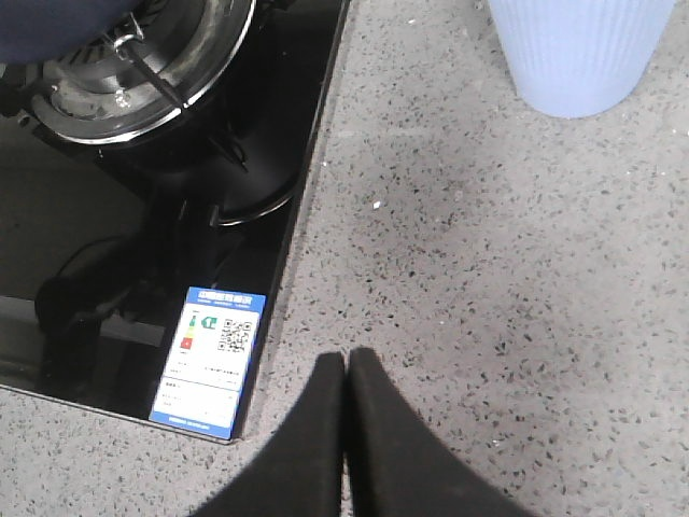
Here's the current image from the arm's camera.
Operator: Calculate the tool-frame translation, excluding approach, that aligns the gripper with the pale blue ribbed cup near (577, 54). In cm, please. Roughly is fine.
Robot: To center the pale blue ribbed cup near (577, 54) on the tool axis, the gripper moves 9 cm to the right and 7 cm up.
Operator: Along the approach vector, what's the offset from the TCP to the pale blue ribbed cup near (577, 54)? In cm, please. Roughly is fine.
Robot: Roughly 11 cm.
